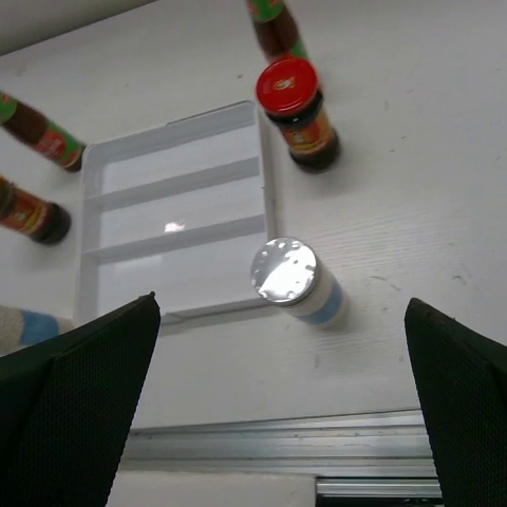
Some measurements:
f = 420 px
What advance is still needed to bring the fingertips level with the red lid at (287,85)? 31.1 cm.
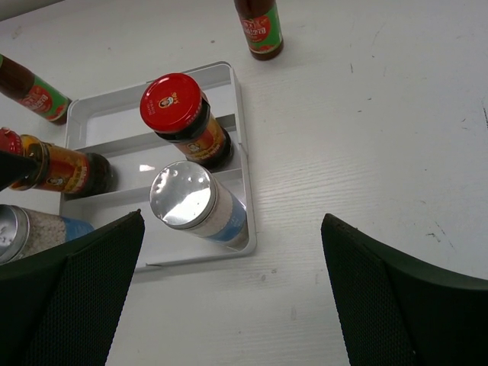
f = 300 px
What advance is still needed to bring the fingertips level with the red lid at (170,107)? 16.4 cm.
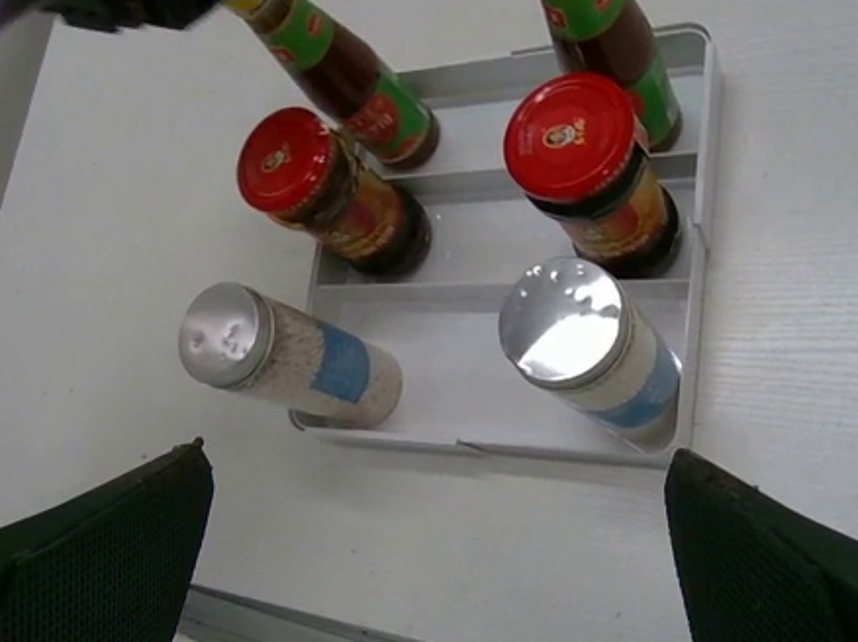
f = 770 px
What advance is still needed to bring the fingertips level with the white tray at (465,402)? 23.1 cm.
